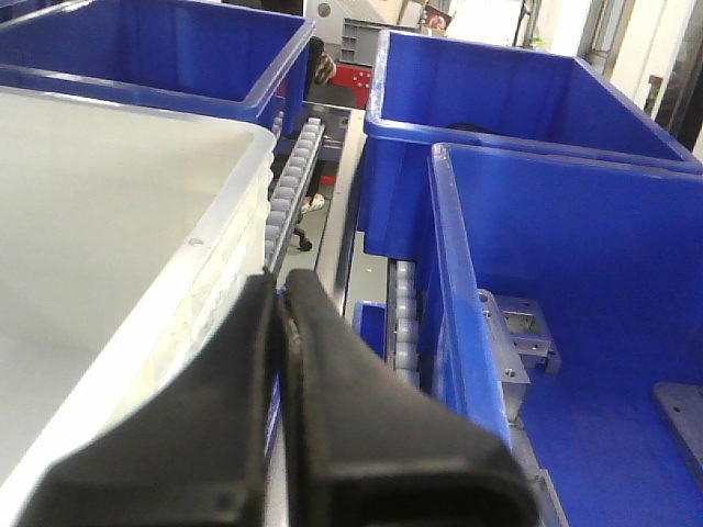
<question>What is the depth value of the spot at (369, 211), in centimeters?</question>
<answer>60.9 cm</answer>
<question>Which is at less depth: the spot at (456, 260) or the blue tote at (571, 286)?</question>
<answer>the spot at (456, 260)</answer>
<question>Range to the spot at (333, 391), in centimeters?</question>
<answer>7.2 cm</answer>
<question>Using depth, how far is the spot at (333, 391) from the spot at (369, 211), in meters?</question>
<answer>0.541 m</answer>
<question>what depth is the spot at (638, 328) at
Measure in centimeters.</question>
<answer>56.0 cm</answer>
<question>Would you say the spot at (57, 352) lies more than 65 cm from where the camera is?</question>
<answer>no</answer>
